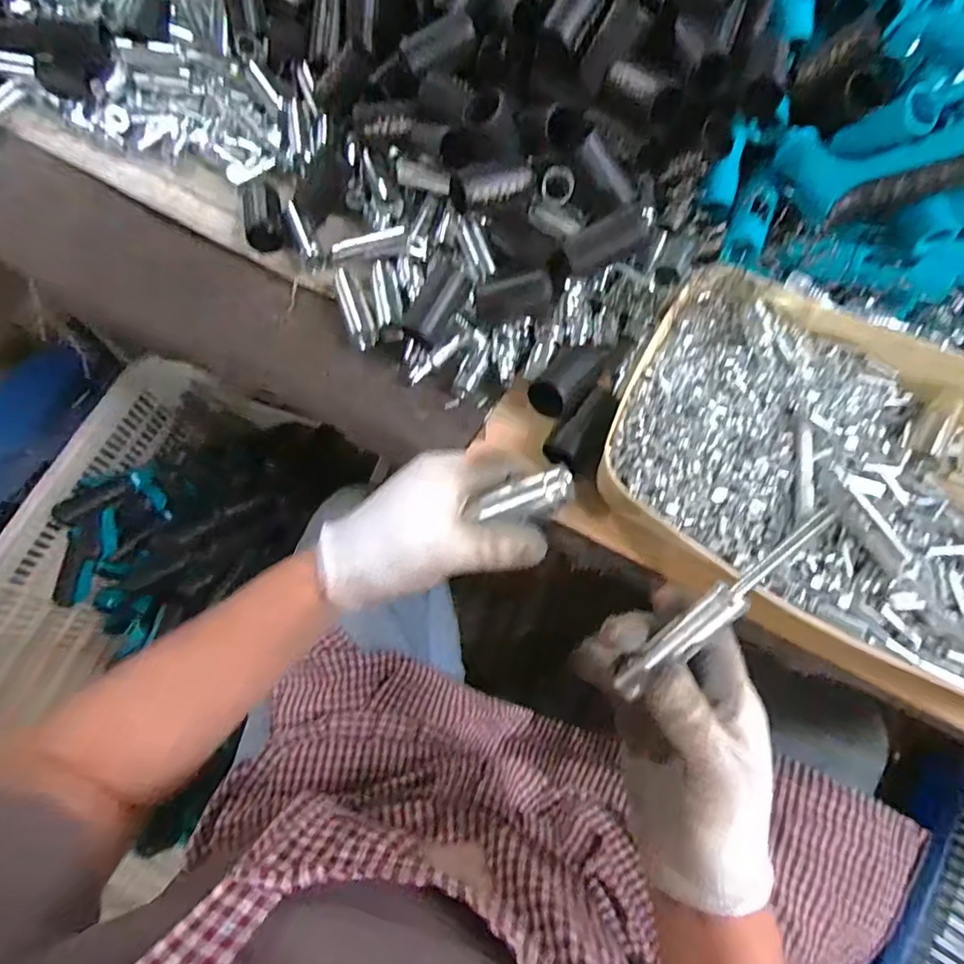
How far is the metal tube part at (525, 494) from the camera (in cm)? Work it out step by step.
Edge pixels: (464, 516), (573, 486)
True size across the line of sight ≈ 6.2 cm
Apparent size = √((573 − 464)² + (516 − 486)²) = 113 px
Focal length ≈ 540 px
Depth = focal length × true size ÷ apparent size = 540 × 6.2 ÷ 113 = 29.6 cm
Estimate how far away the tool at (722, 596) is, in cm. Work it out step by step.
Edge pixels: (615, 690), (835, 519)
True size across the line of sight ≈ 13.4 cm
Apparent size = √((835 − 615)² + (690 − 519)²) = 279 px
Depth = focal length × true size ÷ apparent size = 540 × 13.4 ÷ 279 = 25.9 cm
